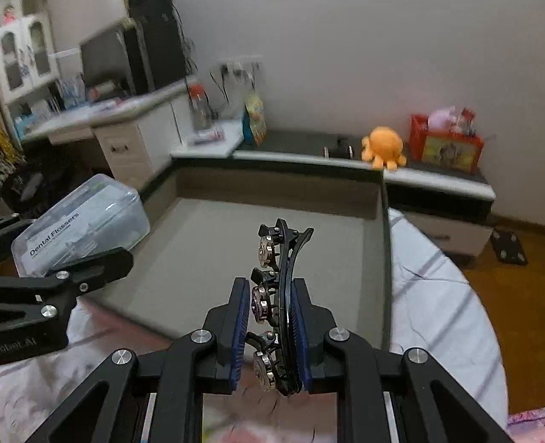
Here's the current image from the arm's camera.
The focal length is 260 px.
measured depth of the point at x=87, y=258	4.3 inches.
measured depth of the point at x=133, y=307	8.8 inches.
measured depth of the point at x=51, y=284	3.2 inches.
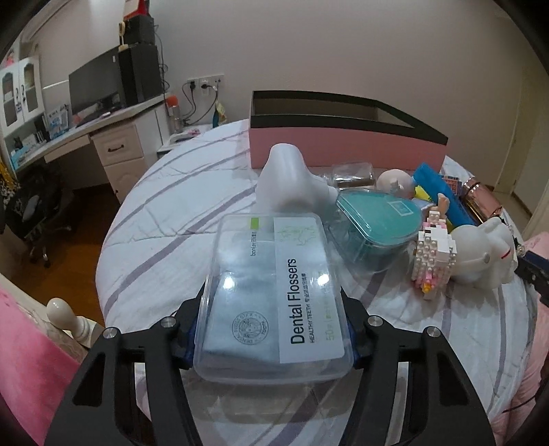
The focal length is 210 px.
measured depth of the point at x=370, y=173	6.4 inches.
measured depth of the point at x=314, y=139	8.2 inches.
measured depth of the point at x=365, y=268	4.8 inches.
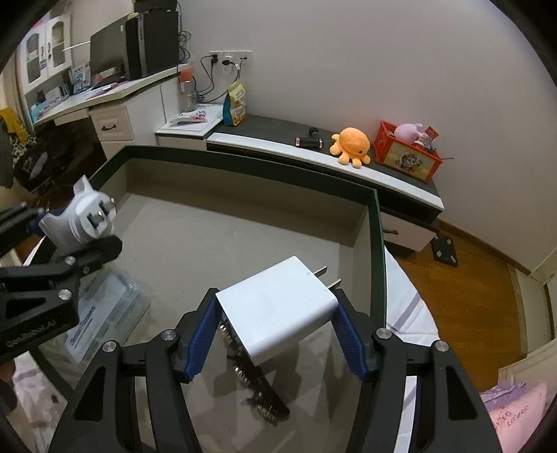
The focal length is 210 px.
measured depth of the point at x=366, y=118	36.4 inches.
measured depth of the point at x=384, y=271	4.9 inches.
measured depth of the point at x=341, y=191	7.1 inches.
